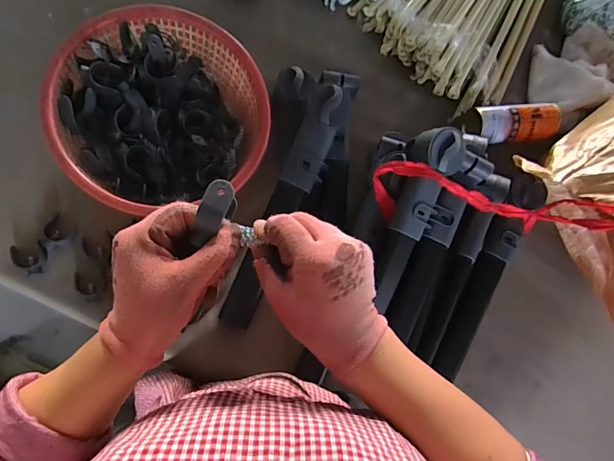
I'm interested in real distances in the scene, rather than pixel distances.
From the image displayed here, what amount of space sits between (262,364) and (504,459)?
38.1cm

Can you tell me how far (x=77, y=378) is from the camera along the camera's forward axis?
0.273 meters

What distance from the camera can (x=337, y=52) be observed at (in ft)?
2.526

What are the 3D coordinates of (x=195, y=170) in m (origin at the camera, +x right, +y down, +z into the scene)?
(-0.173, -0.089, 0.618)

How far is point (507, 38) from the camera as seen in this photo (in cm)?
79.1

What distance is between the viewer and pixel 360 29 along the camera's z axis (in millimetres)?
784

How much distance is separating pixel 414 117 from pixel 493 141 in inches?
5.75

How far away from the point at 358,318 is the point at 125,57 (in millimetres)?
546

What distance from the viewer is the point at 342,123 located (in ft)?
2.174

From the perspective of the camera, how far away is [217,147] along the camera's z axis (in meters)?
0.665

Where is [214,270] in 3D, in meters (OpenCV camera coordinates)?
(-0.067, 0.030, 0.282)

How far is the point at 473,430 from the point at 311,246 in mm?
192

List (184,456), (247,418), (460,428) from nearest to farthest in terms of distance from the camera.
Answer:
1. (184,456)
2. (247,418)
3. (460,428)

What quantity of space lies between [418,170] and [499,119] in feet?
0.825

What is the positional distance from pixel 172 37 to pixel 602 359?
88.6 cm

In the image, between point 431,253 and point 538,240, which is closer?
point 431,253

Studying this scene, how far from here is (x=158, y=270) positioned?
0.274 m

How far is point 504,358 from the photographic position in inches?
26.50

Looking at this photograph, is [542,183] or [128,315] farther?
[542,183]

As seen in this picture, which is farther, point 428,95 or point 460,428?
point 428,95

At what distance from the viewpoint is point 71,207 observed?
609 mm

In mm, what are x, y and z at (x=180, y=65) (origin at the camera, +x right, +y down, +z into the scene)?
(-190, -241, 611)

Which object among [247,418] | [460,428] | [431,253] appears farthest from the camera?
[431,253]
